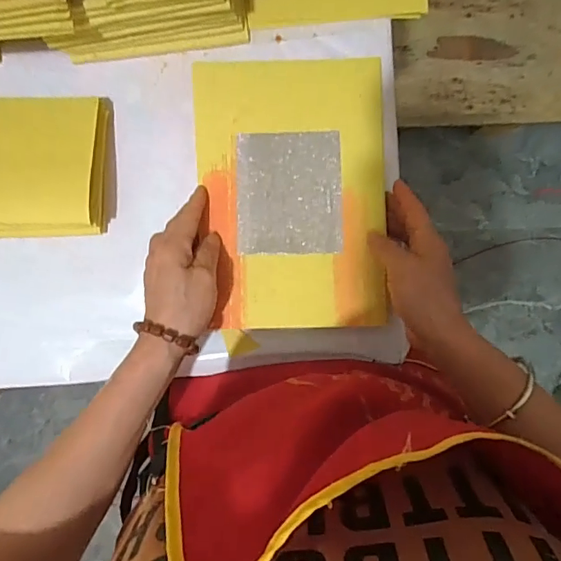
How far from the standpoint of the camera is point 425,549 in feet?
0.59

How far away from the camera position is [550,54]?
1.22 metres

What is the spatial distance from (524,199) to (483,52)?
0.41 meters

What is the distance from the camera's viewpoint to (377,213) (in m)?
0.41

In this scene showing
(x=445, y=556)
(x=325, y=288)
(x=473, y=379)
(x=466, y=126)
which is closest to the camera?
(x=445, y=556)

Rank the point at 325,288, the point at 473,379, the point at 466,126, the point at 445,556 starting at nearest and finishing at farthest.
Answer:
the point at 445,556
the point at 473,379
the point at 325,288
the point at 466,126

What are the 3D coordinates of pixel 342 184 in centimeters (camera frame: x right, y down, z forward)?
(5.4, -8.3, 41.1)

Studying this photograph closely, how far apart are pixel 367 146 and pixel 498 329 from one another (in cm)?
111.0

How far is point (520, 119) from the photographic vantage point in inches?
48.60

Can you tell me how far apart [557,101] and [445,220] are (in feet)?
1.33

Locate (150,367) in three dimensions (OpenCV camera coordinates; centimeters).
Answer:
(-9.0, 6.0, 32.9)

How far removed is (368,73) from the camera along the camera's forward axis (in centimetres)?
40.4

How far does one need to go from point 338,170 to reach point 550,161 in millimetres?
1166

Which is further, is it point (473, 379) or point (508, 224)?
point (508, 224)

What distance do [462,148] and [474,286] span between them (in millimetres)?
379

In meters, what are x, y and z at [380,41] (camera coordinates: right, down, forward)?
(0.091, -0.217, 0.429)

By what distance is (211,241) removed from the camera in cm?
39.3

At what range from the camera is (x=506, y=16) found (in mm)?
1218

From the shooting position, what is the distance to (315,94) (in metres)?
0.41

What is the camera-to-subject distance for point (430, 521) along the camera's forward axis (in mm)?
192

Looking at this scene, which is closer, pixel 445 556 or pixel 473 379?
pixel 445 556

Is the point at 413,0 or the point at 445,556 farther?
the point at 413,0

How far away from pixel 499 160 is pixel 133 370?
1.27m
